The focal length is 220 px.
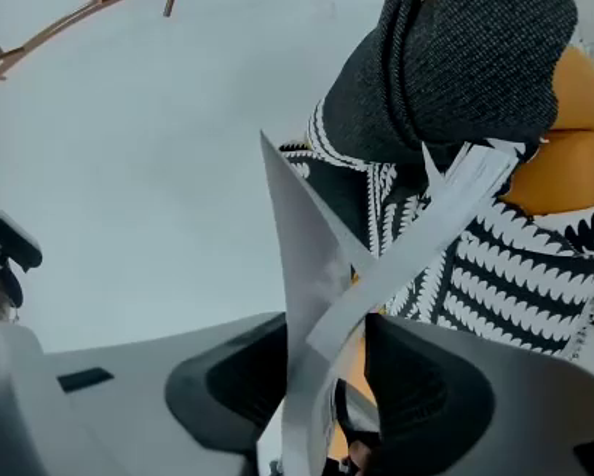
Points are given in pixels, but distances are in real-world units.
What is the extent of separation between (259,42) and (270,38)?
4.5cm

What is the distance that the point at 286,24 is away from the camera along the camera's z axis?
63.8 centimetres

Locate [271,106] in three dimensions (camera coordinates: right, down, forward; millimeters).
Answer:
(-109, -484, 738)

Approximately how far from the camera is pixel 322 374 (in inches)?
4.03

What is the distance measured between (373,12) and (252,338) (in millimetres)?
1085

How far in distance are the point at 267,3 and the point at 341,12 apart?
0.321 meters

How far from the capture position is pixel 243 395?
0.076 m

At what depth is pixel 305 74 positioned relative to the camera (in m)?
0.689

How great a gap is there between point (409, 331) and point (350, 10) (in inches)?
41.87

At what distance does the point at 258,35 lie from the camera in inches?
26.30

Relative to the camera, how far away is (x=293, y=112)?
0.728 m

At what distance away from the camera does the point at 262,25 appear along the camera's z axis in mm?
652

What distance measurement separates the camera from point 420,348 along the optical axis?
0.067 m

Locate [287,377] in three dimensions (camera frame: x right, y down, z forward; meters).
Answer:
(-0.006, 0.071, 0.105)
